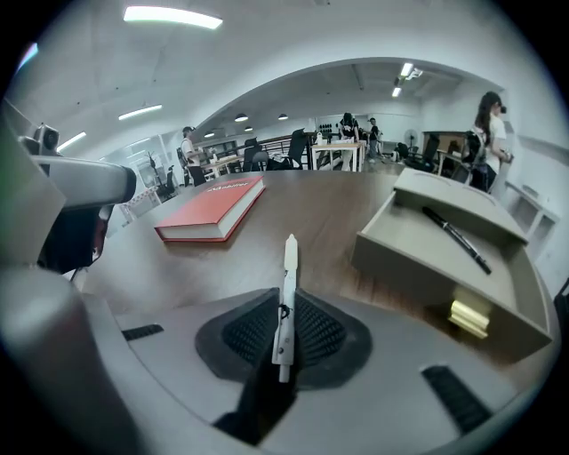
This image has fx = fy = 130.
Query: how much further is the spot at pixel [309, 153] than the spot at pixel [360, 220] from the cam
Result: 2.086 meters.
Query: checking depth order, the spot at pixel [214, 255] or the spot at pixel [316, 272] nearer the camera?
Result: The spot at pixel [316, 272].
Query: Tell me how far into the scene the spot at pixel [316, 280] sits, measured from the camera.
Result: 0.123 meters.
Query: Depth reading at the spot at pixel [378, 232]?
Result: 0.154 meters.
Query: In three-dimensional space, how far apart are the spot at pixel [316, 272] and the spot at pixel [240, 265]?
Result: 0.089 meters.
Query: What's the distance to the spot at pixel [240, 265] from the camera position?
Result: 0.154 meters.
